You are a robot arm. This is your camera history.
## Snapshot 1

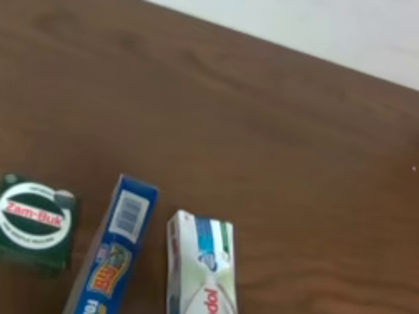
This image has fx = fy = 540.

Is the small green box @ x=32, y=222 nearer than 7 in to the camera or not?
No.
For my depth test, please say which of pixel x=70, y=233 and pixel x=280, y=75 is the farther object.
Pixel x=280, y=75.
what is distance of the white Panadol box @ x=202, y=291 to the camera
Approx. 16.0 in.
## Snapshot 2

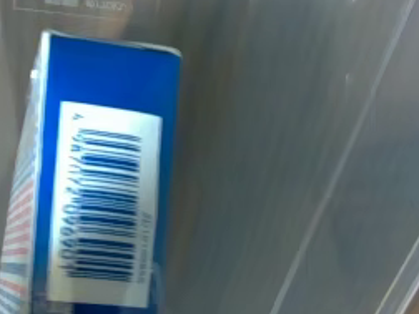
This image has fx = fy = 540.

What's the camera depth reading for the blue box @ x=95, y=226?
Approx. 3.2 in.
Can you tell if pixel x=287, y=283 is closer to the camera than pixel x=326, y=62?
No.
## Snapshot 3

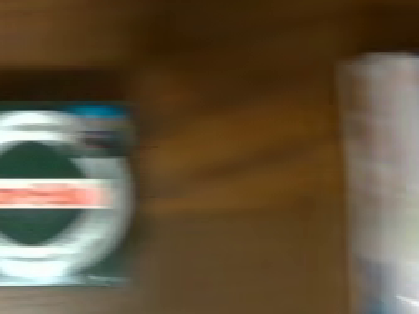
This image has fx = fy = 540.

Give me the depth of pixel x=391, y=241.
Approx. 7.6 in.
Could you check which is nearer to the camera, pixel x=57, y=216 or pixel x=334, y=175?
Pixel x=57, y=216.
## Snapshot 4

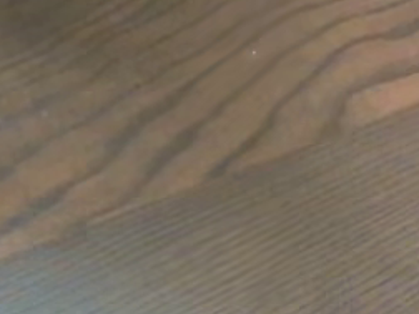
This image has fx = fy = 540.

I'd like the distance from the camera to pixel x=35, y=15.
Approx. 10.5 in.
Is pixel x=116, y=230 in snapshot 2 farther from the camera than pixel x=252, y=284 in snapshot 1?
No.
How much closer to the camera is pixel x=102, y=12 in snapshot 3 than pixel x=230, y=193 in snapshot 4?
3.7 in.
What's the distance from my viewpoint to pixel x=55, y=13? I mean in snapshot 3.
Approx. 7.6 in.
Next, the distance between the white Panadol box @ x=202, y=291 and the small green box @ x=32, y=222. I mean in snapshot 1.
Approx. 5.4 in.
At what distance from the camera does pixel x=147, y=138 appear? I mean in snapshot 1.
Approx. 20.2 in.
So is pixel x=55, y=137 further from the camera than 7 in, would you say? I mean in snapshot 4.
Yes.
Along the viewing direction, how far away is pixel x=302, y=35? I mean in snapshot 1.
Approx. 27.4 in.
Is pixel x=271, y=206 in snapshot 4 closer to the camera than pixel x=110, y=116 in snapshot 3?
No.
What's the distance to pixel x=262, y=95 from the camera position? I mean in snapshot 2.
Approx. 8.8 in.
